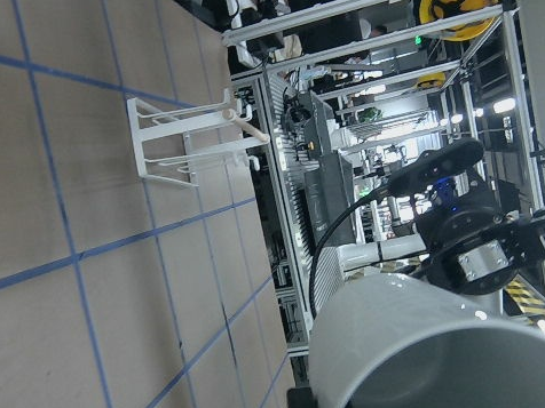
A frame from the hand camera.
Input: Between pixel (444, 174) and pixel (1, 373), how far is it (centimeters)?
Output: Roughly 45.0 centimeters.
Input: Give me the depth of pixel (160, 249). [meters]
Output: Roughly 0.896 meters.
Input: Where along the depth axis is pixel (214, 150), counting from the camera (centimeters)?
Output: Roughly 106.5 centimeters.
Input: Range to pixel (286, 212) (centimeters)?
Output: Roughly 211.8 centimeters.
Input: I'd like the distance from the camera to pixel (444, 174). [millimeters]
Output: Roughly 441 millimeters.
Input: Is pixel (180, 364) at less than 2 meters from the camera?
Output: Yes.
